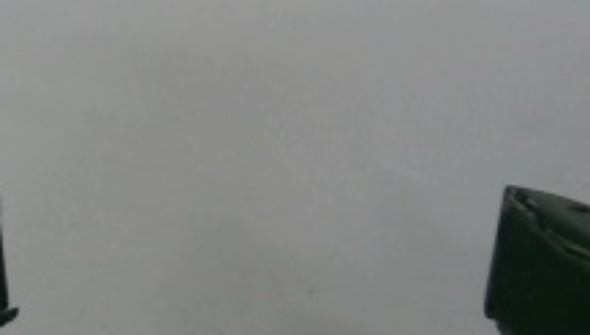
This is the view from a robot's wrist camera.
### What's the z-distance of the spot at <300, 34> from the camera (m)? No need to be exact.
Looks like 0.18 meters.

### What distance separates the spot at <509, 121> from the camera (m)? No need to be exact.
The depth is 0.18 meters.

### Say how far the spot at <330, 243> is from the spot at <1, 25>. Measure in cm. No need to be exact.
The distance is about 12 centimeters.

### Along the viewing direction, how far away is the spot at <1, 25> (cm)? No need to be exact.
About 17 centimeters.

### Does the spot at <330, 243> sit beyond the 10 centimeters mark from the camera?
Yes

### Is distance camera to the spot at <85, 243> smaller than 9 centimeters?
No

